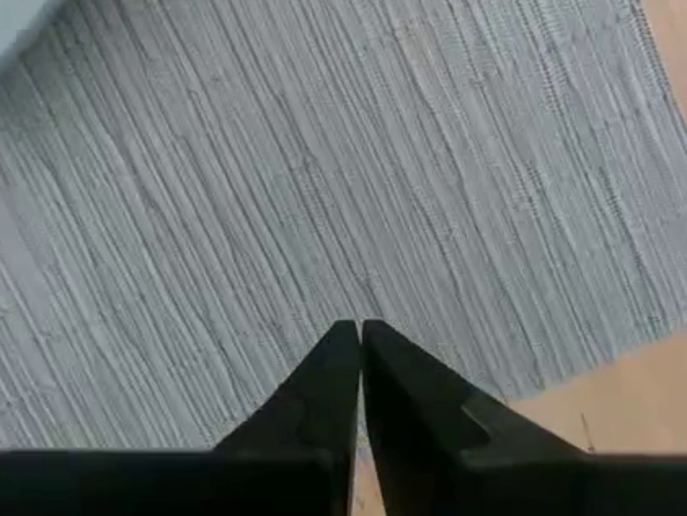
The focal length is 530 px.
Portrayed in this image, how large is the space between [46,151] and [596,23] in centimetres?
15.1

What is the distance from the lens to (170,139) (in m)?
0.139

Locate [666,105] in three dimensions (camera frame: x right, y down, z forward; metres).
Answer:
(0.087, -0.041, 0.147)

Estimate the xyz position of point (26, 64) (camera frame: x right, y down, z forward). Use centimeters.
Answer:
(-8.4, -5.1, 13.2)

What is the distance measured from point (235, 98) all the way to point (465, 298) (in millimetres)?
83

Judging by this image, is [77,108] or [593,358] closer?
[77,108]

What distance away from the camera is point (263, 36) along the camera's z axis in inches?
5.40

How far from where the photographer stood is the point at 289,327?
14.8 centimetres

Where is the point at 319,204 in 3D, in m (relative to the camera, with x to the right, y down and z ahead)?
(-0.007, -0.015, 0.144)

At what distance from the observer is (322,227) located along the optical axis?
14.5 centimetres

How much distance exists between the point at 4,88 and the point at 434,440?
13.9cm

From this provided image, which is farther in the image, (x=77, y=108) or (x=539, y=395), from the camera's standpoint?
(x=539, y=395)

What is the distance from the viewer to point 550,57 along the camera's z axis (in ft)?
0.470

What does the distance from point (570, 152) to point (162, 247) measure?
0.114 meters

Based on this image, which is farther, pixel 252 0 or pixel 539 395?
pixel 539 395

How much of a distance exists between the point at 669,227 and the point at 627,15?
0.192ft

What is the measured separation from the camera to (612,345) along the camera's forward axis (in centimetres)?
15.6

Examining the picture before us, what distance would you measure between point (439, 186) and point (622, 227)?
5.2 cm

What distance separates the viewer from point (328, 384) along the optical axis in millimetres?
75

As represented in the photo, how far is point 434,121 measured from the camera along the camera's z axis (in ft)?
0.470

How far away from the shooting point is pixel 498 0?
0.460 ft
